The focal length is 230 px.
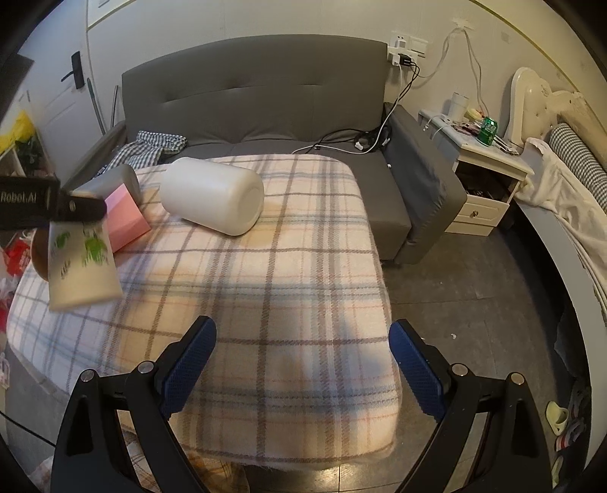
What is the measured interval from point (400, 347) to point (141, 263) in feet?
0.837

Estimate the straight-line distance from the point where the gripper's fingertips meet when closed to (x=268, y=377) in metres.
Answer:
0.064

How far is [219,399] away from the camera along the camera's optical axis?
0.139 meters

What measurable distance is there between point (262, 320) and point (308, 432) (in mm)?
96

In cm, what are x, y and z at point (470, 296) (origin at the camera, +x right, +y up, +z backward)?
(66.2, -16.6, -74.4)

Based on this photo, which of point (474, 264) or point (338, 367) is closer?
point (338, 367)

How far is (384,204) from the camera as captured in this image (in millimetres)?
608

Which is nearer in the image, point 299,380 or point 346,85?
point 299,380

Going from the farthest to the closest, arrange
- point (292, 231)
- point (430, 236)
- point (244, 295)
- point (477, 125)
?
point (477, 125) > point (430, 236) > point (292, 231) > point (244, 295)

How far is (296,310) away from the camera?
0.189 m

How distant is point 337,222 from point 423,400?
0.689 ft

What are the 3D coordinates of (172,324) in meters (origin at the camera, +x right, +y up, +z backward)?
(-0.113, -0.060, -0.174)

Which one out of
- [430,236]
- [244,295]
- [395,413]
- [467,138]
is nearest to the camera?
[395,413]

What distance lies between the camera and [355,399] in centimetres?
14.3

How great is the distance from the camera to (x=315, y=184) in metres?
0.302

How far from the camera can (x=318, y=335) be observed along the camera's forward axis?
0.175 metres

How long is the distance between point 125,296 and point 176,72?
95.0cm

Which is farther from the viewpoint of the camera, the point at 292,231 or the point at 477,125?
the point at 477,125

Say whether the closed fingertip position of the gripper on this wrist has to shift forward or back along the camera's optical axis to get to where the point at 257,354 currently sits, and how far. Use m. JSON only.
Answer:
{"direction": "forward", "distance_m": 0.035}

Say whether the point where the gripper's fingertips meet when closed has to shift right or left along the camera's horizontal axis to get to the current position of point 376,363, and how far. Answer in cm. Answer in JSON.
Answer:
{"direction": "right", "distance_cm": 5.5}

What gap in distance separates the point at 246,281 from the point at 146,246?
0.137 metres

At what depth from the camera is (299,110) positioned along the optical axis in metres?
0.761

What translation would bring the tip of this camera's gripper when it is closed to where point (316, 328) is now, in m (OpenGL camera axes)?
(0.010, -0.022, -0.050)

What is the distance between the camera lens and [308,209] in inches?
10.58

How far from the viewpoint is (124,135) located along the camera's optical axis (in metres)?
0.772

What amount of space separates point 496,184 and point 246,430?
130.6cm

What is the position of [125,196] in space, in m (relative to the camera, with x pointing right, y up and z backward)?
(-0.195, 0.064, -0.196)
